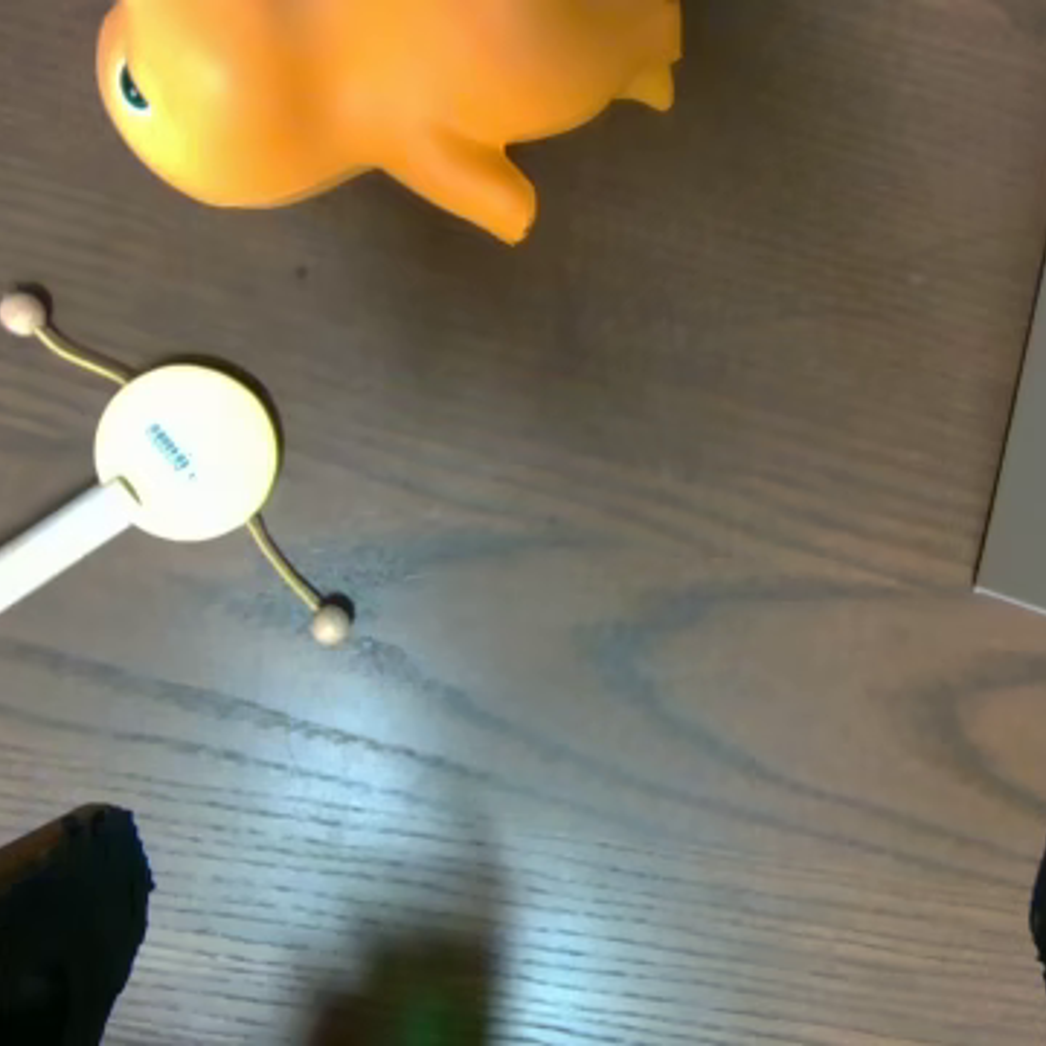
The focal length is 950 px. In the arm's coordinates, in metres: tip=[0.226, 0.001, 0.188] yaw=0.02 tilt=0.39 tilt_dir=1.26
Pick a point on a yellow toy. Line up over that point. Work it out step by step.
Yellow toy: at (274, 97)
Spot straight below the gripper: (486, 577)
Gap right in the picture ≈ -0.051 m
Gap up in the picture ≈ 0.120 m
Picture right, in the arm's axes = (cos(yaw), sin(yaw)) = (cos(0.02), sin(0.02)) = (1.000, 0.020)
Picture up, in the arm's axes = (-sin(yaw), cos(yaw)) = (-0.020, 1.000)
Move = gap right × picture right + gap up × picture up = -0.051 × (1.000, 0.020) + 0.120 × (-0.020, 1.000) = (-0.053, 0.119) m
Target = tip + move = (0.226, 0.001) + (-0.053, 0.119) = (0.173, 0.120) m
Length of the move = √((-0.053)² + 0.119²) = 0.130 m
Lined up before moving (within 0.02 m)? 0.130 ≥ 0.02, so no
